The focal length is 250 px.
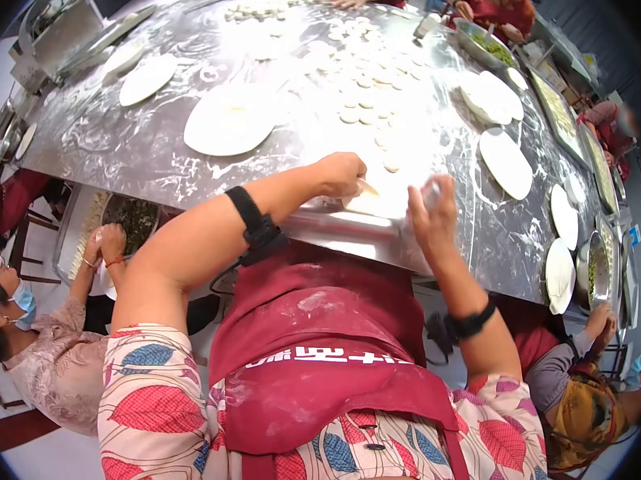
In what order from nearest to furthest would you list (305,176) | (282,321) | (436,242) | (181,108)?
(305,176)
(436,242)
(282,321)
(181,108)

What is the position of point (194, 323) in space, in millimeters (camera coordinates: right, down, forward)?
(-717, 471, 1202)

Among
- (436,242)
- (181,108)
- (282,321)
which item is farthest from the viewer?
(181,108)

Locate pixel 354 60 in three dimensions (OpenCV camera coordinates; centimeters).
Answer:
(8.4, -42.8, 46.6)

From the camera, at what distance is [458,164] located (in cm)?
43.8

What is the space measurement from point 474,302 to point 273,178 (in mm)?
314

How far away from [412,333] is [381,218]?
0.217 metres

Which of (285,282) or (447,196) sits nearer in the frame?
(447,196)

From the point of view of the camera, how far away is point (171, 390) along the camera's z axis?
0.125 meters

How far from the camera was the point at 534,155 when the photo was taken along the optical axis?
1.585 ft

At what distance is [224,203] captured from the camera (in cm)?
22.7

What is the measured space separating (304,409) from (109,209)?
85.0 centimetres

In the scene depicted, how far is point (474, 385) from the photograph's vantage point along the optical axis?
0.827 feet

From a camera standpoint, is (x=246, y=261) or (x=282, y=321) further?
(x=282, y=321)

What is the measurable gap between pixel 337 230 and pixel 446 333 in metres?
0.234

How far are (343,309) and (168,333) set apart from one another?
0.859ft

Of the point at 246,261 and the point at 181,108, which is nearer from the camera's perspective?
the point at 246,261

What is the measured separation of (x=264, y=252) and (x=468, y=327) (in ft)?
1.008

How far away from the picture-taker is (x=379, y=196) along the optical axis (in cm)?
39.8

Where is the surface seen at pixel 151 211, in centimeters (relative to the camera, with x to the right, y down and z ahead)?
(-53.9, -9.6, 64.7)

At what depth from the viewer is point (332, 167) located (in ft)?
0.977

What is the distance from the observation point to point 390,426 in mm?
166

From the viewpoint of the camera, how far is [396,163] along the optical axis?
422 millimetres
